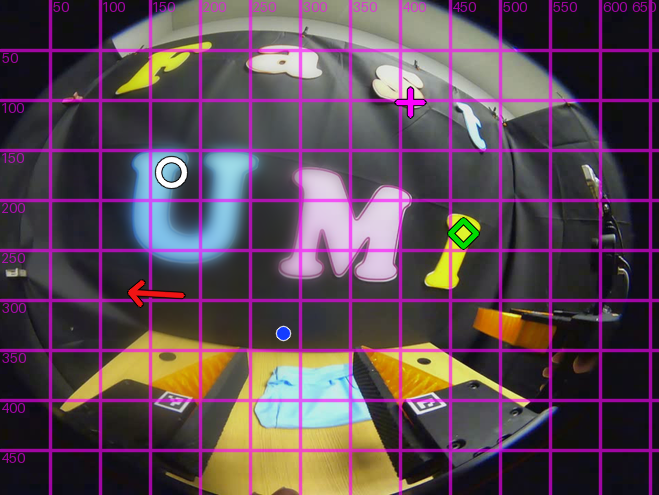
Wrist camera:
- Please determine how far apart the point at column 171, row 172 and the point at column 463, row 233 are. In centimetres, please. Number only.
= 89.7
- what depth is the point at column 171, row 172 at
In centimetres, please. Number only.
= 39.6
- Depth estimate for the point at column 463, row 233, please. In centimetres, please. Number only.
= 66.8
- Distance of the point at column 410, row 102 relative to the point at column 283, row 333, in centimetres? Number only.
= 89.5
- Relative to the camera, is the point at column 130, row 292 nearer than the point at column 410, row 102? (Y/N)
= Y.
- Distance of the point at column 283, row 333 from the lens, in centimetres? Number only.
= 60.7
